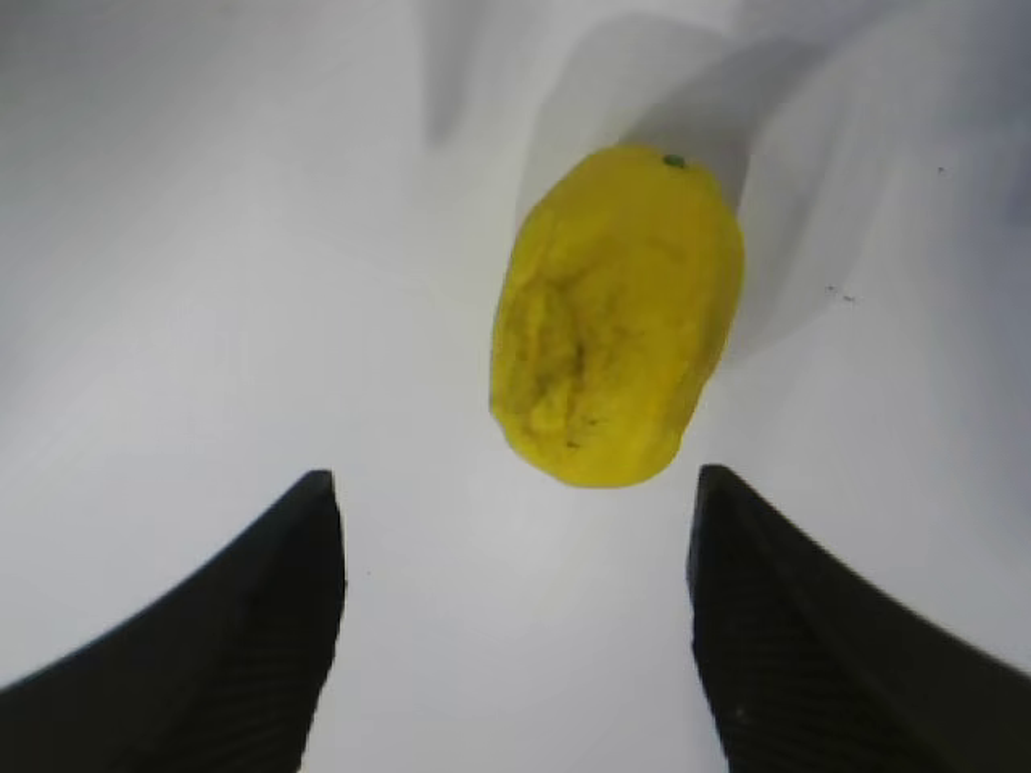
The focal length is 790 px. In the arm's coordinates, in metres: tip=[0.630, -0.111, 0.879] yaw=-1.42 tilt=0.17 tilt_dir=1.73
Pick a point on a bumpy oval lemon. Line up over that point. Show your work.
Bumpy oval lemon: pixel (621, 290)
Where the gripper would land: (541, 403)
Offset right in the image ≈ 0.014 m
Offset up in the image ≈ 0.025 m
Image right, in the arm's axes = (cos(yaw), sin(yaw)) = (cos(-1.42), sin(-1.42)) = (0.150, -0.989)
Image up, in the arm's axes = (-sin(yaw), cos(yaw)) = (0.989, 0.150)
Move = offset right × image right + offset up × image up = 0.014 × (0.150, -0.989) + 0.025 × (0.989, 0.150) = (0.027, -0.010) m
New position = tip + move = (0.630, -0.111) + (0.027, -0.010) = (0.657, -0.121) m
Distance to move = √(0.027² + (-0.010)²) = 0.029 m
Lined up before the move (within 0.02 m)? 0.029 ≥ 0.02, so no
